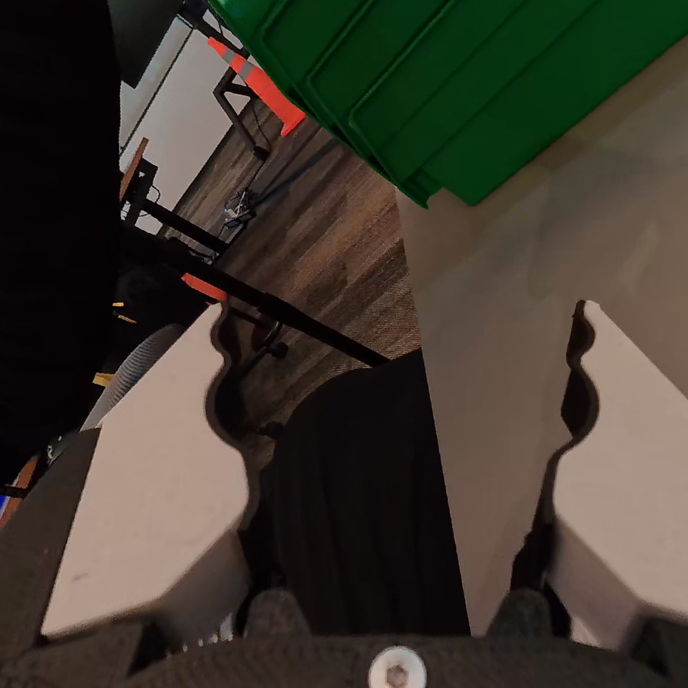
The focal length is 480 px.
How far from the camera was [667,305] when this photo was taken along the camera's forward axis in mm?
178

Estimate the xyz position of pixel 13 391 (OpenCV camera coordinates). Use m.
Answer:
(-0.222, 0.033, 0.365)

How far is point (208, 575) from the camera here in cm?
6.7

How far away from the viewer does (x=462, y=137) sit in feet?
0.866

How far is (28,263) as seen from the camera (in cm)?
31.3

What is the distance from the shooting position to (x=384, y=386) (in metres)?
0.343

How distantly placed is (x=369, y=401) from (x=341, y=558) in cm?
10.4

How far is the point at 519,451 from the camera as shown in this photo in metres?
0.207

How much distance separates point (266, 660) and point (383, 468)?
245 mm

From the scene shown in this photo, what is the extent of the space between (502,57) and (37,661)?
0.889 ft

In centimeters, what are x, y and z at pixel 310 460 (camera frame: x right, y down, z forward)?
(-2.0, 8.3, 34.9)

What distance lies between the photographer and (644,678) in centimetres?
4.6

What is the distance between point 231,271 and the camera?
3242 millimetres

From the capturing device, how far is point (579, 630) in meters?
0.068

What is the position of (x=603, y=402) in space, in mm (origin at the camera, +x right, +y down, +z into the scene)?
(50, 11, 86)
